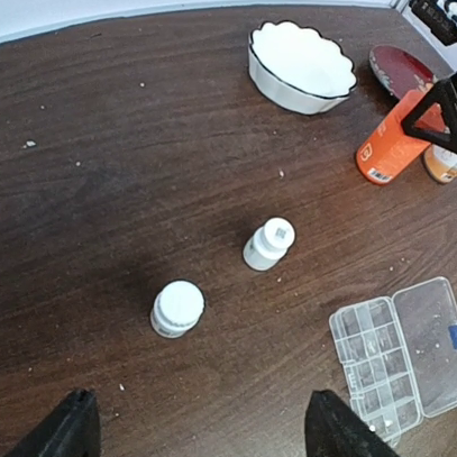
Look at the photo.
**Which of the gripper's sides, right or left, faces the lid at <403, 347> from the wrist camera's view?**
right

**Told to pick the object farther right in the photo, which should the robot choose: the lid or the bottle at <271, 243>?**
the lid

